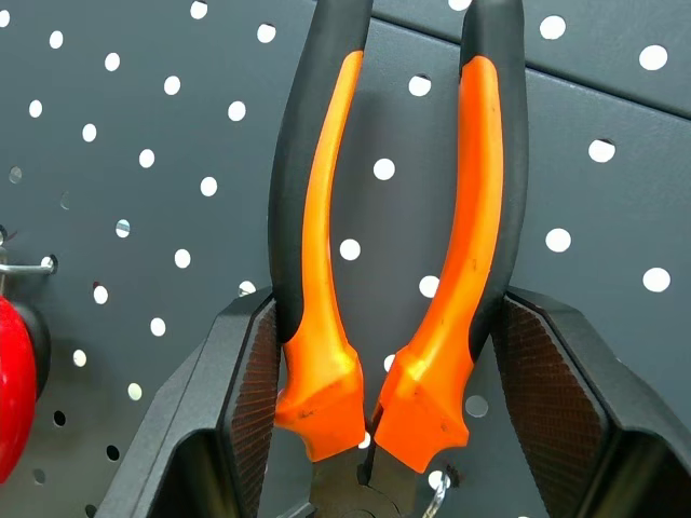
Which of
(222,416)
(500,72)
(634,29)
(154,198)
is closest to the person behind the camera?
(222,416)

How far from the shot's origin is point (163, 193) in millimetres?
136

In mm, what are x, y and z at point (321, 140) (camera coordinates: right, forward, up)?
(-3, 82, 22)

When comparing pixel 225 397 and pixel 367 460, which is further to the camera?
pixel 367 460

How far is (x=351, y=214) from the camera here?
0.123 meters

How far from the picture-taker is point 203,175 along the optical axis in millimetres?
132

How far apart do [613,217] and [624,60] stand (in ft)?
0.132

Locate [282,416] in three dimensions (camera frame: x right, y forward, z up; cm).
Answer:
(-1.1, 8.6, -3.2)

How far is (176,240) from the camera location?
0.134 meters

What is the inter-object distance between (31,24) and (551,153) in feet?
0.585

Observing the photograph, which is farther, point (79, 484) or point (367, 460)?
point (79, 484)

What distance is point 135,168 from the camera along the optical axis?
0.139m

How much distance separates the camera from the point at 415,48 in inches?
4.73

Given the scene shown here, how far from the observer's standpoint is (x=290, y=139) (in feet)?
0.270

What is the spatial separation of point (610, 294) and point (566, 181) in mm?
31

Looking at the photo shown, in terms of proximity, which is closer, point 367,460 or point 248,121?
point 367,460

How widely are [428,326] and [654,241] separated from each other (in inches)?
2.64

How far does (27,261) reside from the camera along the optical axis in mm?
149

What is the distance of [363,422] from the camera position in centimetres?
8.8

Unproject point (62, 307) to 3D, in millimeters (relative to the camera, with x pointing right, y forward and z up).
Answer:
(-95, 146, -17)

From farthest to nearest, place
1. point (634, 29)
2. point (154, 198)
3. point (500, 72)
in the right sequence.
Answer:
point (154, 198)
point (634, 29)
point (500, 72)

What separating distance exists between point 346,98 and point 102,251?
0.104 meters

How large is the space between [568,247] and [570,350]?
0.165 ft
